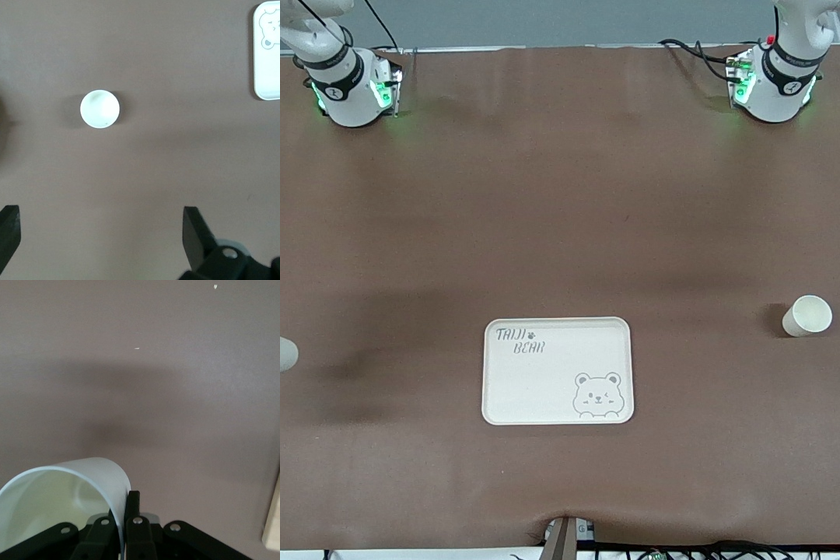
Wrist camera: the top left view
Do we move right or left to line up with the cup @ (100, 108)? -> left
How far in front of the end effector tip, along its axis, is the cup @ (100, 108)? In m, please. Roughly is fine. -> around 0.40 metres
